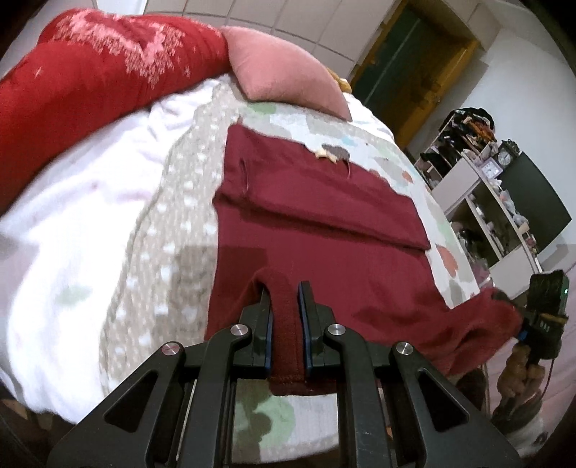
Operator: What distance separates the patterned quilt at (151,259) from the dark red knit garment at (324,230)?
A. 21.0 centimeters B. 39.3 centimeters
Robot: A
Operator: does the camera sit more than 80 centimeters from the pink pillow at (284,76)
A. Yes B. No
Robot: B
Operator: Find the real distance, not the image one, between the surface at (339,107) and the pink pillow at (284,76).
A. 8.8 centimeters B. 14.7 centimeters C. 24.6 centimeters
Robot: C
Operator: For this image, determine the depth of the patterned quilt at (151,259).
A. 18.4 centimeters B. 4.6 centimeters C. 9.2 centimeters
Robot: A
Operator: What depth would a depth sensor at the camera report for the dark red knit garment at (324,230)?
A. 46.0 centimeters B. 18.2 centimeters C. 73.2 centimeters D. 28.9 centimeters
Robot: D
Operator: What's the depth of the surface at (335,279) in this frame?
A. 58.7 centimeters B. 16.4 centimeters C. 25.1 centimeters D. 38.4 centimeters
Robot: C
